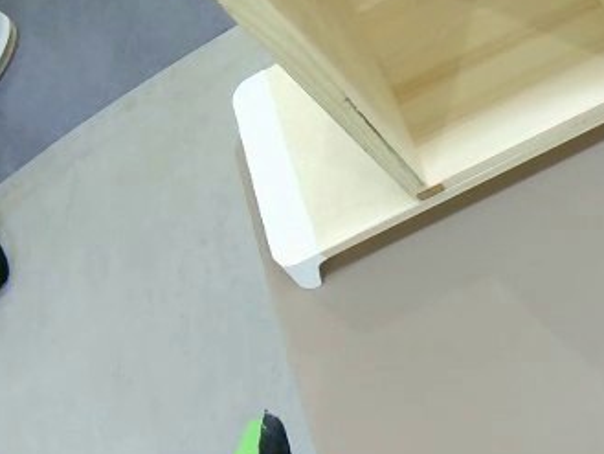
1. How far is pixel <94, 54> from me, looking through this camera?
2.097 meters
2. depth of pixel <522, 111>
0.455 meters
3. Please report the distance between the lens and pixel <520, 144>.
0.453 meters
